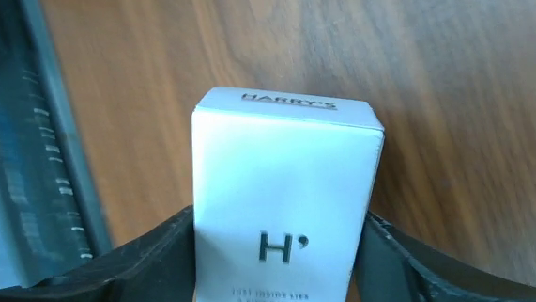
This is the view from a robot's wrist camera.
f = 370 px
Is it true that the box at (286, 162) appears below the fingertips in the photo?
no

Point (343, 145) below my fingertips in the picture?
no

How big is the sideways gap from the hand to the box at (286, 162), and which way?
right 0.004 metres

